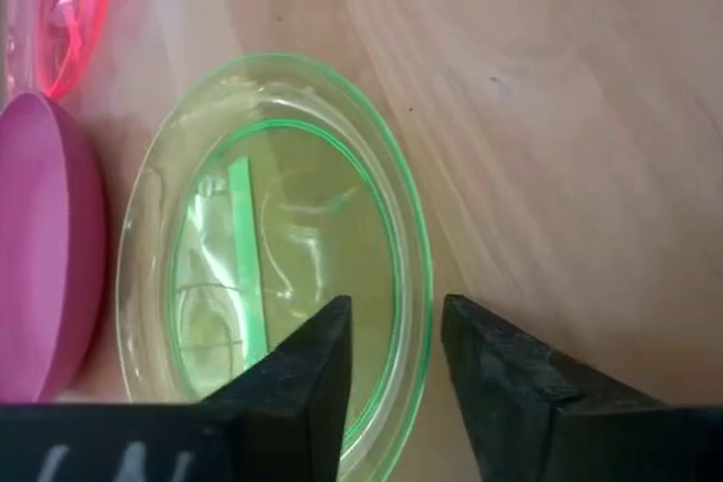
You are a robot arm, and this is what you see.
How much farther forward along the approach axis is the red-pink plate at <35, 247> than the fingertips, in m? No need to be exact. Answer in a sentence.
Moving straight along its axis, the tool tip reaches the level of the red-pink plate at <35, 247> after 0.17m.
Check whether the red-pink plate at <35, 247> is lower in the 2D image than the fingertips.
No.
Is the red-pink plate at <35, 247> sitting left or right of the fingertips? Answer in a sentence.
Compared with the jaws, the red-pink plate at <35, 247> is off to the left.
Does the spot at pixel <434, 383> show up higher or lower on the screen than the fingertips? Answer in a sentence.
In the image, the spot at pixel <434, 383> appears lower than the fingertips.
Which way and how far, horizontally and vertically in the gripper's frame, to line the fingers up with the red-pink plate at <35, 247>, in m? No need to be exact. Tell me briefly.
It's 0.23m left and 0.04m down in the gripper's frame.
